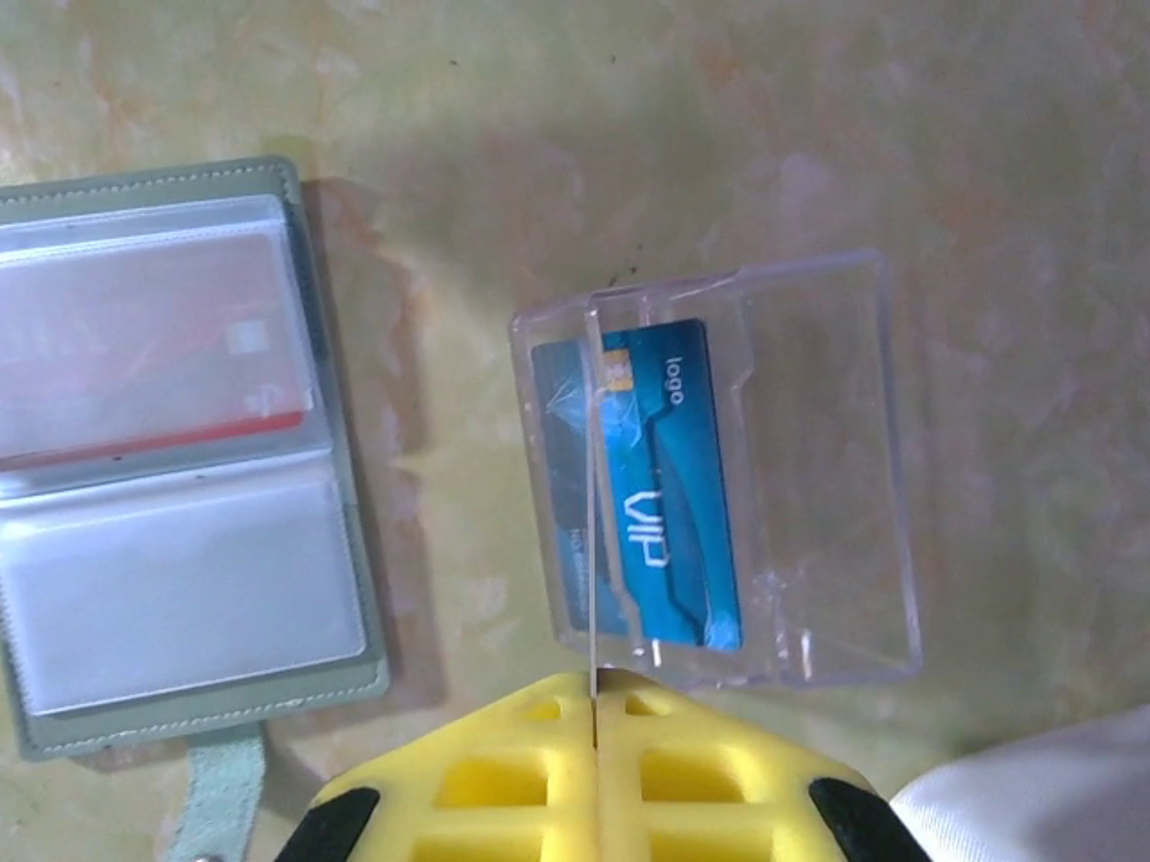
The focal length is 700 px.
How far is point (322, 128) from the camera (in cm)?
20.1
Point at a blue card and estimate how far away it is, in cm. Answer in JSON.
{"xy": [656, 412], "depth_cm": 18.2}
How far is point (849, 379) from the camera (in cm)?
22.7
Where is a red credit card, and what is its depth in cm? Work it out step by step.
Pixel: (137, 349)
Edges: (135, 244), (157, 446)
Apparent span = sqrt((157 - 135)^2 + (446 - 244)^2) = 203 px
True span ≈ 5.5 cm
Depth = focal length * true span / apparent span = 700 * 5.5 / 203 = 19.0 cm
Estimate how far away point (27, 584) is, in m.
0.19
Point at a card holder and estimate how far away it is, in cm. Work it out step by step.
Pixel: (185, 575)
Edges: (110, 179), (207, 729)
Apparent span = sqrt((207 - 110)^2 + (729 - 179)^2) = 558 px
True span ≈ 15.7 cm
Depth = focal length * true span / apparent span = 700 * 15.7 / 558 = 19.7 cm
